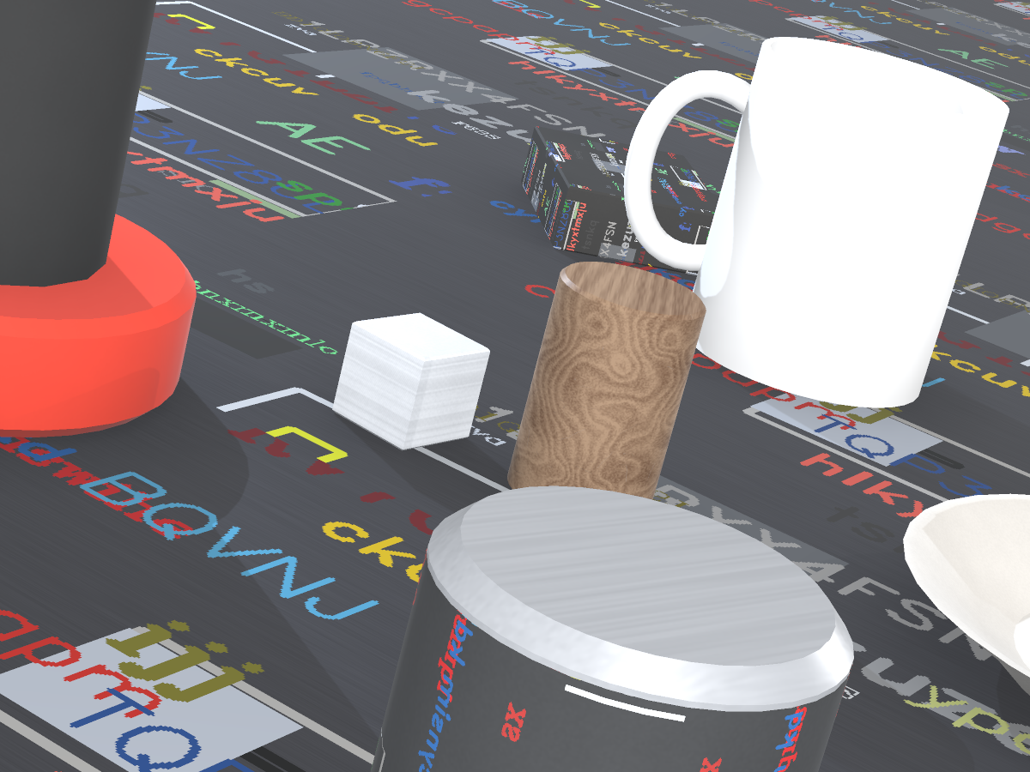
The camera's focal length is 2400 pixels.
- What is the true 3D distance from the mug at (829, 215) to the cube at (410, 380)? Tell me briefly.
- Close to 19.7 centimeters.
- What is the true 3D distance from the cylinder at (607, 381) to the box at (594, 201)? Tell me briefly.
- Close to 28.0 centimeters.
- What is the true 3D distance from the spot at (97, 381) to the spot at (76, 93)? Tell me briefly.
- Close to 7.9 centimeters.
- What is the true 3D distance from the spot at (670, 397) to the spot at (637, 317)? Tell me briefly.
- Close to 3.0 centimeters.
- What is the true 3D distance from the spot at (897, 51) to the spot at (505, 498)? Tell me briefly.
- Close to 126.0 centimeters.
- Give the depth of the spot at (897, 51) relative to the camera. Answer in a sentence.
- It's 158.4 centimeters away.
